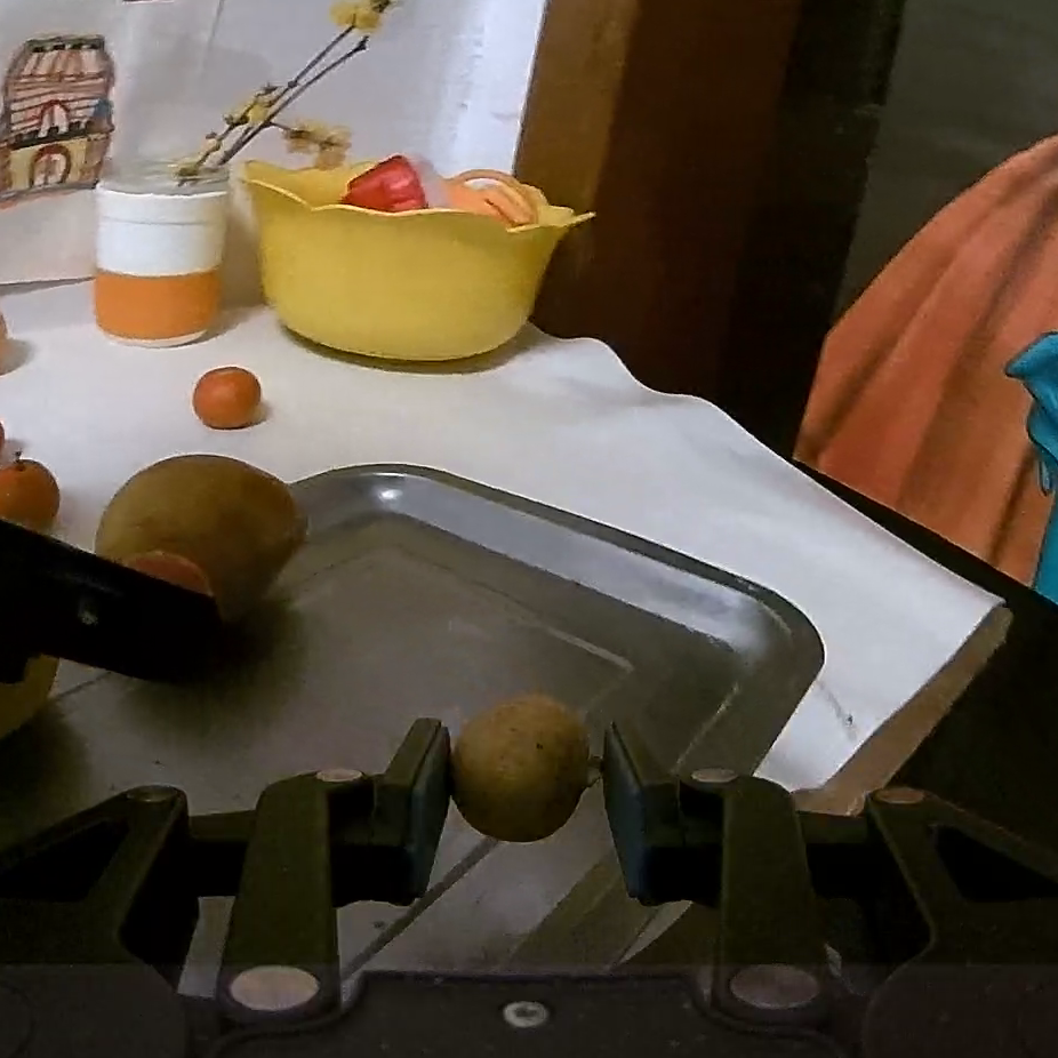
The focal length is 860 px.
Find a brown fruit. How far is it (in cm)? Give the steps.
Pixel: (520, 767)
Edges: (518, 695), (528, 842)
Size in the image = √((528 - 518)² + (842 - 695)²) = 147 px
True size ≈ 2.3 cm
Distance from the camera = focal length · true size / size in the image = 860 · 2.3 / 147 = 13.5 cm
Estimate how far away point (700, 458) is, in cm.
45.0
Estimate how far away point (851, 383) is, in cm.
67.2
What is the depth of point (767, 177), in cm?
67.0
